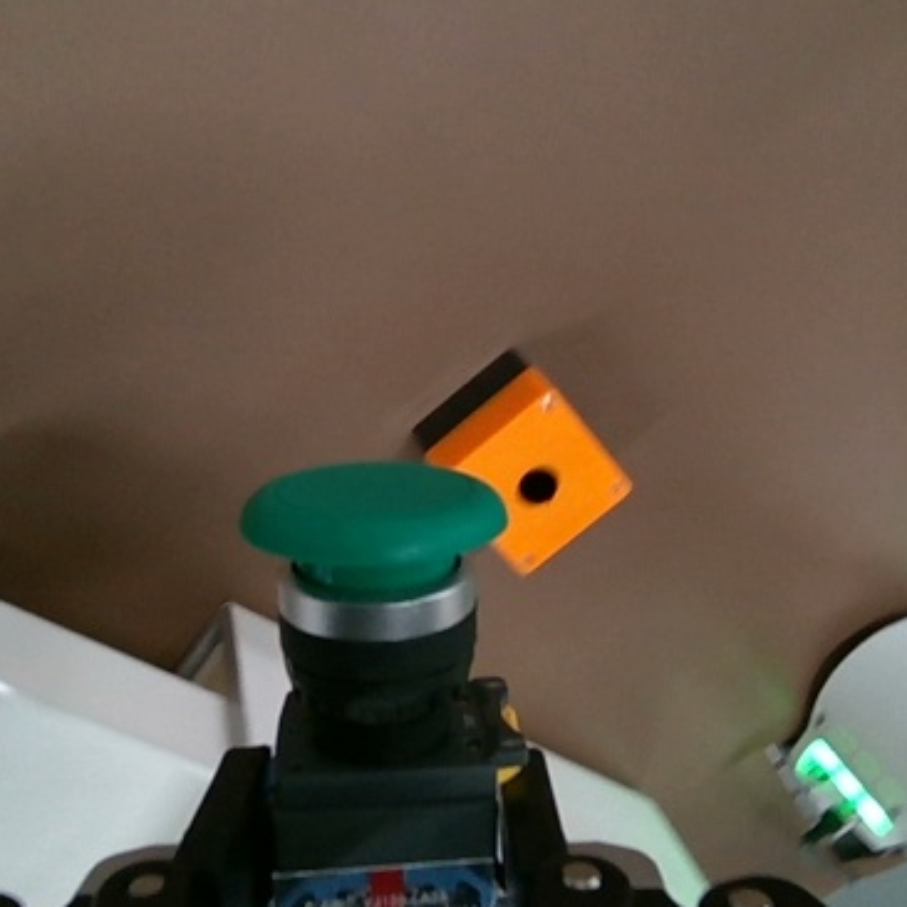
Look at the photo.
What size is the green cap seen at 372,531 along its longest edge? In meters, please. Digits only.
0.037
How much distance separates the camera from the green cap seen at 372,531? In meters, please. Digits only.
0.129
Tell me the distance from the viewpoint to the orange box seen at 509,429. In meters, please. Digits only.
0.458
